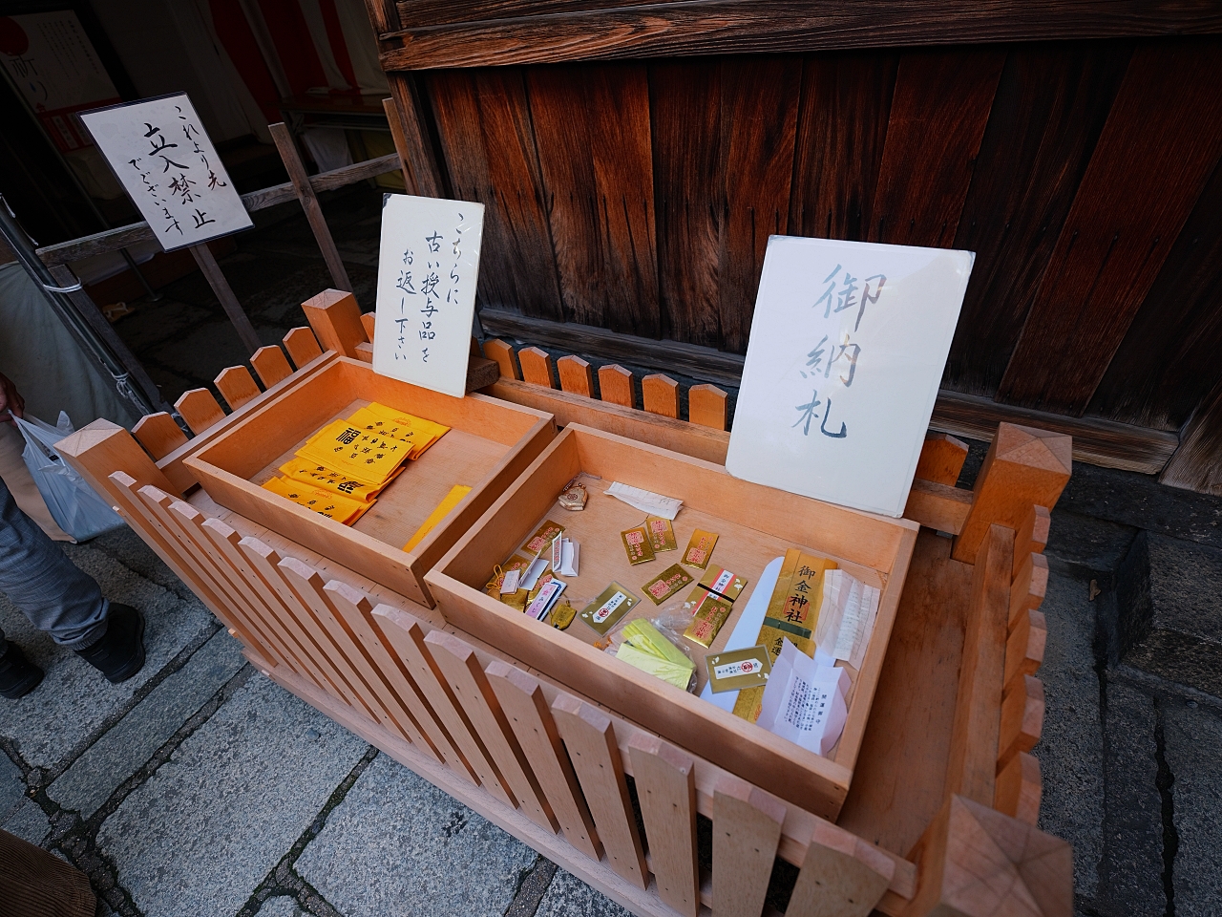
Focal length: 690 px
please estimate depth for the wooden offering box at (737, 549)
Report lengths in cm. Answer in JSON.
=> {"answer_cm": 94}
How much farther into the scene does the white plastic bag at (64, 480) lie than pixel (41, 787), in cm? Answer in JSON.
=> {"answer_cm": 32}
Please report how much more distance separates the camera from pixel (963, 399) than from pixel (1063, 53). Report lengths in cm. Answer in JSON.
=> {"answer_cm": 30}
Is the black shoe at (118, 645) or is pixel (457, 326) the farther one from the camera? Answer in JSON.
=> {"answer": "black shoe at (118, 645)"}
